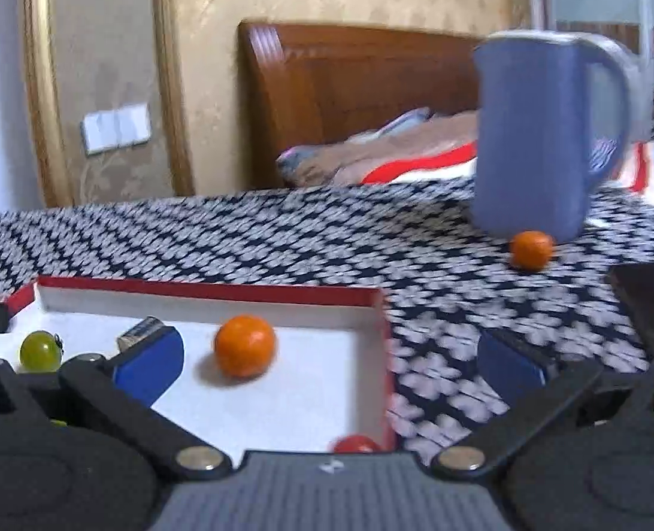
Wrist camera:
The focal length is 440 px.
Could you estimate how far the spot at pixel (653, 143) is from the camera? 166.5cm.
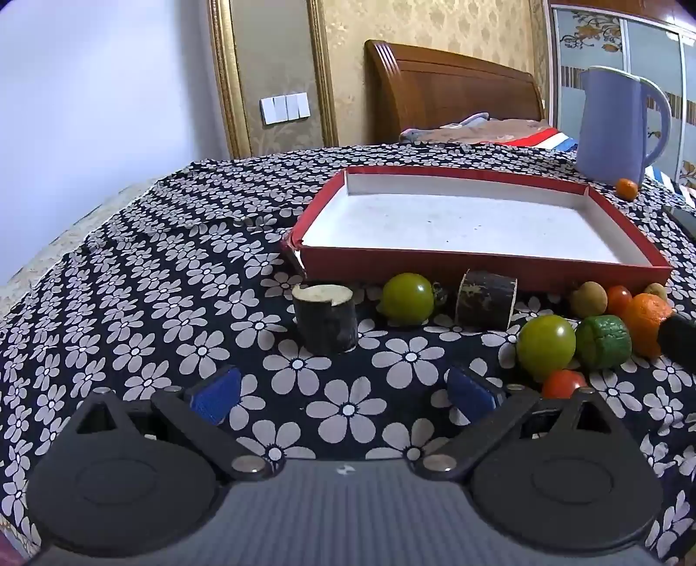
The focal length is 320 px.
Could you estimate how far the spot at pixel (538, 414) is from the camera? 7.6cm.
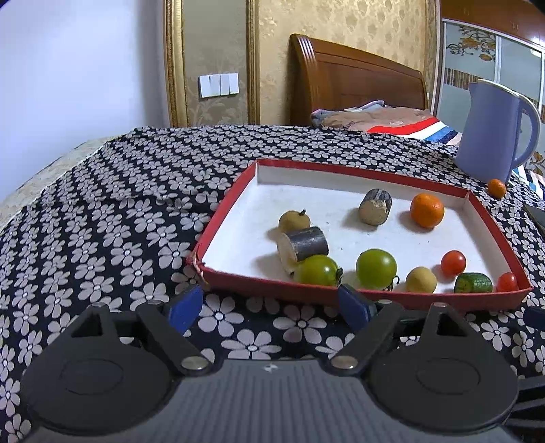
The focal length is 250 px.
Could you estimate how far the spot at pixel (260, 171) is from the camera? 33.3cm.
